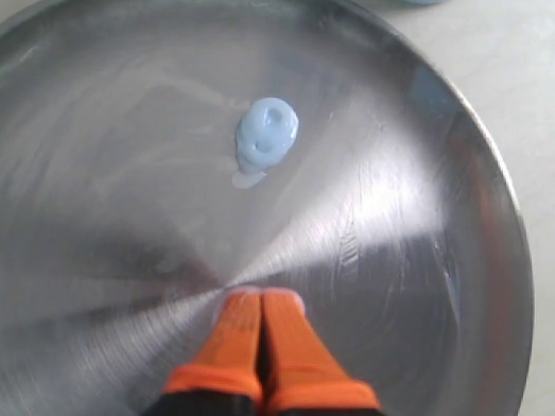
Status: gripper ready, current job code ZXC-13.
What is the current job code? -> The current job code is ZXC-13.
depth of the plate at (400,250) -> 234 millimeters
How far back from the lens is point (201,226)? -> 216 millimeters
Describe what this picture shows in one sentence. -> An orange-tipped gripper is over a shiny round metal plate that has a small light blue blob on it, with a pale surface underneath.
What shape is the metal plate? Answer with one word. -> Round
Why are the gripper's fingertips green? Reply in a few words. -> They're orange, not green.
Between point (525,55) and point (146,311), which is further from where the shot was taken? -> Point (525,55)
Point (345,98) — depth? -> 233 millimeters
